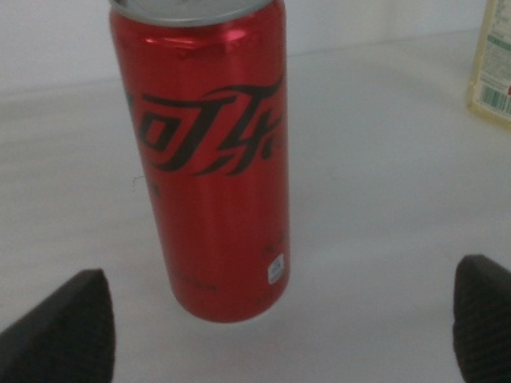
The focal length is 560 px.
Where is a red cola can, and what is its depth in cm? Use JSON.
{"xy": [199, 11], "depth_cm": 15.9}
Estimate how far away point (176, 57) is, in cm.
15.9
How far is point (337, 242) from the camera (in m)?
0.294
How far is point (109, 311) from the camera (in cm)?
11.7
